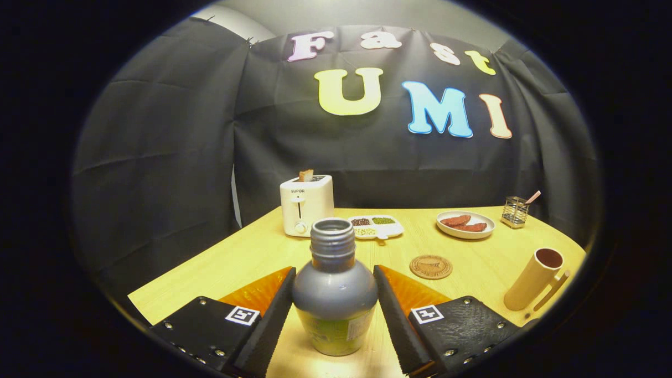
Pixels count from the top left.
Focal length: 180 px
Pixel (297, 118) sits 75.9 cm from the camera.
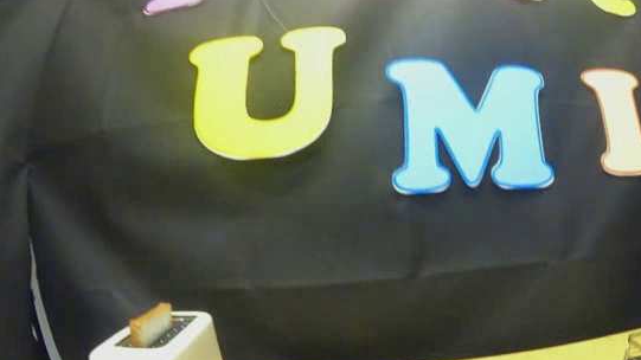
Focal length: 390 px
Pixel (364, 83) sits 75.8 cm from the camera.
